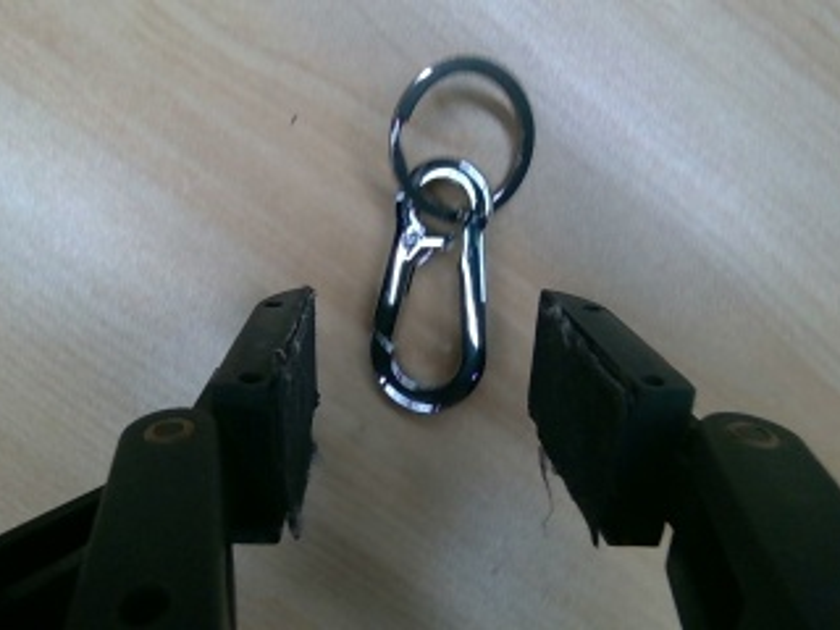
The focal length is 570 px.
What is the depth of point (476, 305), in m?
0.115
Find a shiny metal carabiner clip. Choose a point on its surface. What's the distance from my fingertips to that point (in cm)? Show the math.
Where the fingertips would meet: pixel (424, 348), depth ~ 11.2 cm
Shiny metal carabiner clip: pixel (423, 400), depth ~ 11.7 cm
Forward = object depth - fingertip depth = 11.7 - 11.2 = 0.5 cm
Right of the fingertips ~ 0.0 cm
Down from the fingertips ~ 1.1 cm
Distance = sqrt(forward**2 + right**2 + down**2) = sqrt(0.5**2 + 0.0**2 + 1.1**2) = 1.2 cm
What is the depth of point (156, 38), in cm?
10.9
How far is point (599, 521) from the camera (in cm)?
7.7
